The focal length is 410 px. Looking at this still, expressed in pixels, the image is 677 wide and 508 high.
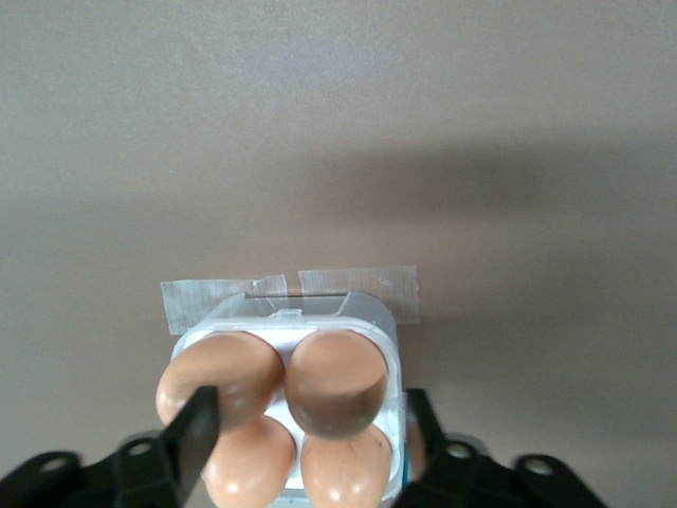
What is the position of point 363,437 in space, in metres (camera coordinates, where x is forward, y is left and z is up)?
(0.176, -0.010, -0.078)

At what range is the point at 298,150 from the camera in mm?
181

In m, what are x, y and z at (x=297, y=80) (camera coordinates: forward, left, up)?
(0.172, 0.018, 0.074)

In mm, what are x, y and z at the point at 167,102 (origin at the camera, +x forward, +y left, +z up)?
(181, 77, 68)

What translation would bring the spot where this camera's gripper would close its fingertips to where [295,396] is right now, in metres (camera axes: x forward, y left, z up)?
(-0.010, 0.006, 0.007)

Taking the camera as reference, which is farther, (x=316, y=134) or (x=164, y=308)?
(x=164, y=308)

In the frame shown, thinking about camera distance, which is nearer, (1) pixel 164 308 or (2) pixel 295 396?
(2) pixel 295 396

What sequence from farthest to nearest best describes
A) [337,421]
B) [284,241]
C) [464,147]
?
[284,241], [464,147], [337,421]

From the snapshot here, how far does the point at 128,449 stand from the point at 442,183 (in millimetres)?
149

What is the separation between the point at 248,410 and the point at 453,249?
112mm

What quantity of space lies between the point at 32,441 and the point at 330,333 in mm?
229

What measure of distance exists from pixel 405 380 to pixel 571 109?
0.146m

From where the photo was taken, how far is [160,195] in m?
0.195

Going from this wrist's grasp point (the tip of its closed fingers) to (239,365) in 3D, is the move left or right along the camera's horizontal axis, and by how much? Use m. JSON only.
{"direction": "left", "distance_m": 0.029}

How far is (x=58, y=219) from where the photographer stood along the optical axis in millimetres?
205

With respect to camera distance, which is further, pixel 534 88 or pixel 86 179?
pixel 86 179

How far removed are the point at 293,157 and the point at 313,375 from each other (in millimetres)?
94

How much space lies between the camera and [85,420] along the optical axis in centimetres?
24.7

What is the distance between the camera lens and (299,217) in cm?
19.1

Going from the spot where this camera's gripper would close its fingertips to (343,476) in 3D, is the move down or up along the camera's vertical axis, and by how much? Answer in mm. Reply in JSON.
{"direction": "down", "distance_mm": 31}

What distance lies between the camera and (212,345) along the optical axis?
16.4 centimetres

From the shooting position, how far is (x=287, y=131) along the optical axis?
0.179m

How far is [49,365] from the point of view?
236 mm

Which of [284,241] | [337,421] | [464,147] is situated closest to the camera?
[337,421]

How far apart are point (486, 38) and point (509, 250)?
0.089 m

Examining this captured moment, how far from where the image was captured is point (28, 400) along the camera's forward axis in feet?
0.810

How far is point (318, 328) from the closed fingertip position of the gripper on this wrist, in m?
0.030
